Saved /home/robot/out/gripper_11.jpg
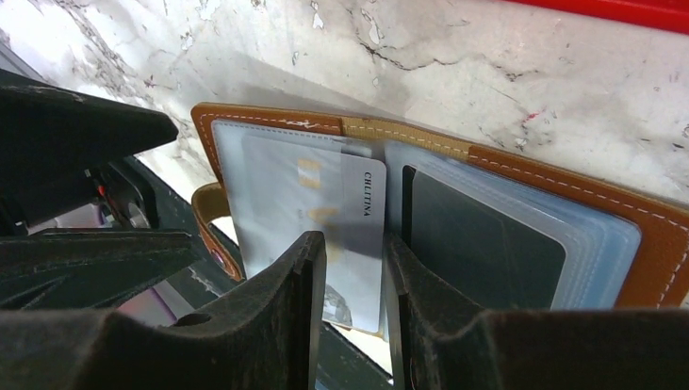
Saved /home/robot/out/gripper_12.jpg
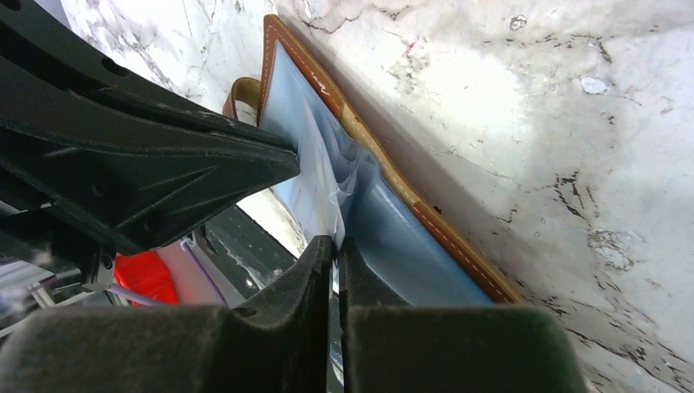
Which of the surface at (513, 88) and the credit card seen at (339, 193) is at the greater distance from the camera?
The credit card seen at (339, 193) is farther.
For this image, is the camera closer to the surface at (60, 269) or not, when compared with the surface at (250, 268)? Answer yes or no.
Yes
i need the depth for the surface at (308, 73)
Its depth is about 5.6 inches.
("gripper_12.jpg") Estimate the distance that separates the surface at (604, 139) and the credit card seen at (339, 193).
roughly 3.3 inches
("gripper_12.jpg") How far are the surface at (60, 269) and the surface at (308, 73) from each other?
Best guess: 4.9 inches.
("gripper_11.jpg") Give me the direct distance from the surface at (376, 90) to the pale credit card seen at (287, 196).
About 2.1 inches.
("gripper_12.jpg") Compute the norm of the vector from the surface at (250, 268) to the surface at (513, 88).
Approximately 10.9 inches.
